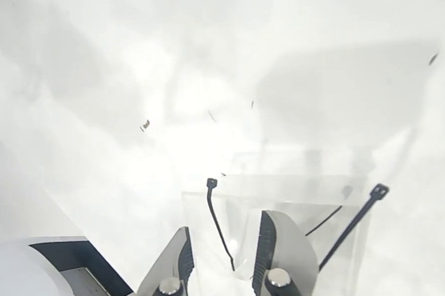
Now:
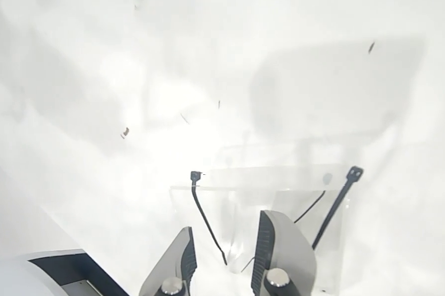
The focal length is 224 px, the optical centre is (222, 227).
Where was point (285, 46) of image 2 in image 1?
[328, 50]
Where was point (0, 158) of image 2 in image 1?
[7, 139]
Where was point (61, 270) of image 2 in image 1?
[61, 256]
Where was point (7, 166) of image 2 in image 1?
[15, 148]
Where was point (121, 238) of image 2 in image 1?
[129, 231]
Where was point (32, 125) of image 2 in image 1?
[45, 108]
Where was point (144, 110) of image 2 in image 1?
[167, 104]
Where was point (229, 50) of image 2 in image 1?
[266, 49]
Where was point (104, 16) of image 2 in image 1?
[134, 1]
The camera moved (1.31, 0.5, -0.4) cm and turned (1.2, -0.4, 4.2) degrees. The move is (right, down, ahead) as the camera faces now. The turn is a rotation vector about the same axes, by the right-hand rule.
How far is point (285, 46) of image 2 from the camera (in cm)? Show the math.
Same point in image 1: (328, 50)
Lens distortion: small
Without the rotation = (328, 50) rotated by (-1.2, 0.4, -4.2) degrees = (315, 50)
Shift in x = 315 − 285 = 30 px
Pixels from centre = 315 − 222 = 93 px
Depth = (focal length × move right − pixels from centre × move ahead) / shift = (224 × 1.31 − 93 × (-0.4)) / 30 = (293.44 − (-37.2)) / 30 = 330.64 / 30 = 11.0 cm
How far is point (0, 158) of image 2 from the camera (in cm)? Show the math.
Same point in image 1: (7, 139)
Lens distortion: small
Without the rotation = (7, 139) rotated by (-1.2, 0.4, -4.2) degrees = (6, 161)
Shift in x = 6 − 0 = 6 px, too small to triangulate
Estimated depth ≈ 31.0 cm
